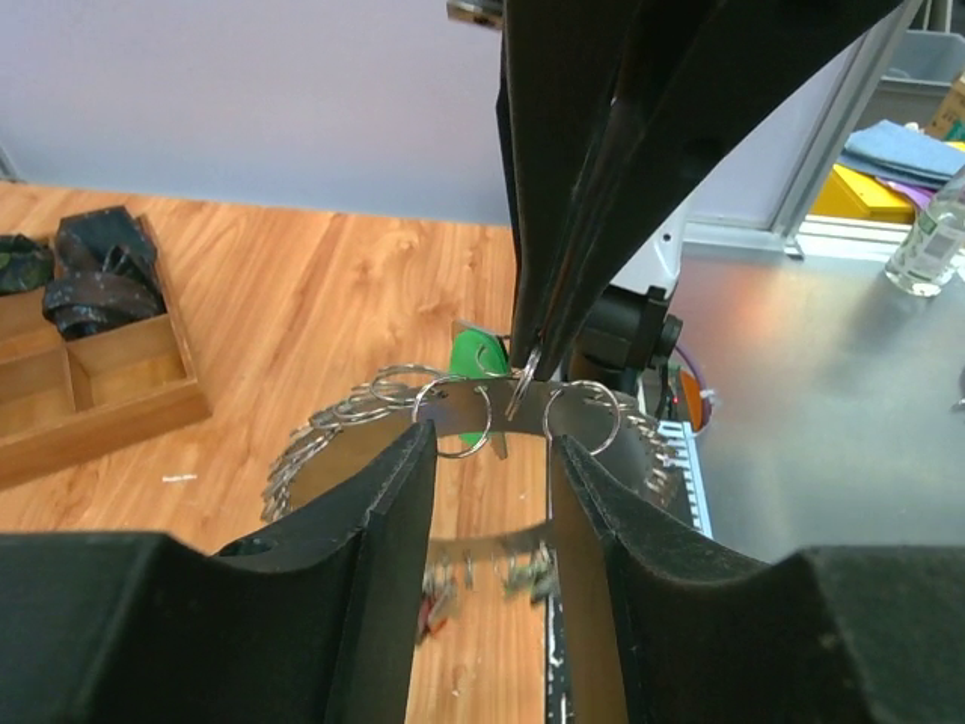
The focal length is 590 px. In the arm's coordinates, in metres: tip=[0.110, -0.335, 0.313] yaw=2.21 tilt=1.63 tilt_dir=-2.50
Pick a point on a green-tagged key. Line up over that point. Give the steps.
Green-tagged key: pixel (477, 358)
Where the gripper would land: (474, 722)
Error right in the picture ≈ -0.004 m
Error up in the picture ≈ 0.024 m
Picture right, in the arm's axes = (cos(yaw), sin(yaw)) = (cos(2.21), sin(2.21)) = (-0.597, 0.803)
Picture up, in the arm's axes = (-sin(yaw), cos(yaw)) = (-0.803, -0.597)
Move = error right × picture right + error up × picture up = -0.004 × (-0.597, 0.803) + 0.024 × (-0.803, -0.597) = (-0.017, -0.018) m
Goal = tip + move = (0.110, -0.335) + (-0.017, -0.018) = (0.093, -0.353) m
Length of the move = √((-0.017)² + (-0.018)²) = 0.025 m
Lined up before the move (within 0.02 m)? 0.025 ≥ 0.02, so no
